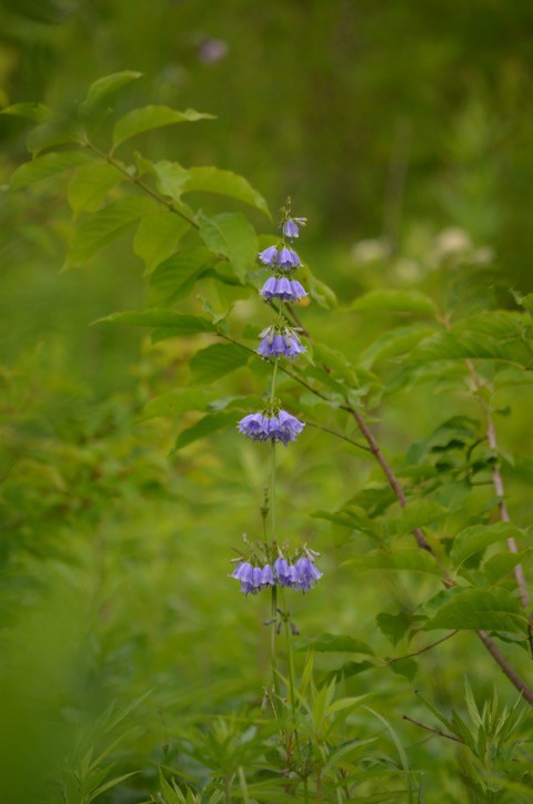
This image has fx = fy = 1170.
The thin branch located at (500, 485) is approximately 0.007 metres in width.
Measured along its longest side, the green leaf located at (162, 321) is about 0.083 metres.
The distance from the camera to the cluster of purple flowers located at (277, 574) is 0.751 metres.
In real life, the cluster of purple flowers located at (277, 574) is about 0.057 metres long.
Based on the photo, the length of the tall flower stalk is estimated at 0.321 metres.
